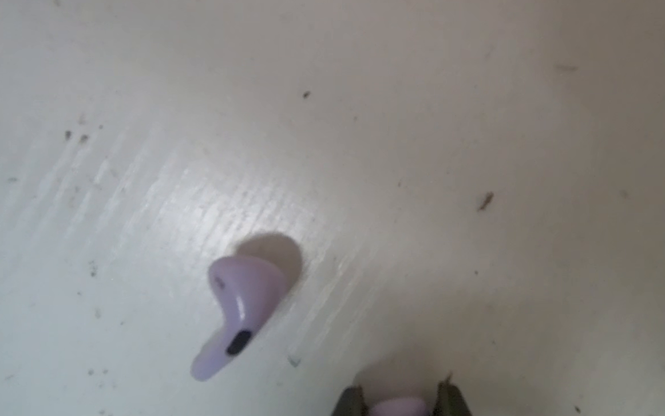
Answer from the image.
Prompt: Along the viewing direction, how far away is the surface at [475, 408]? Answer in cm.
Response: 9.6cm

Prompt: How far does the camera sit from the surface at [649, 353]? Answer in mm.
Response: 86mm

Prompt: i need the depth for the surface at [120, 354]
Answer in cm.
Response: 10.4cm

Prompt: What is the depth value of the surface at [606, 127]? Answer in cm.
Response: 7.8cm

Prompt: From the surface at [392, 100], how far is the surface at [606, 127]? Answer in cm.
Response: 4.9cm

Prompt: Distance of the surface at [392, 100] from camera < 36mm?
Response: no

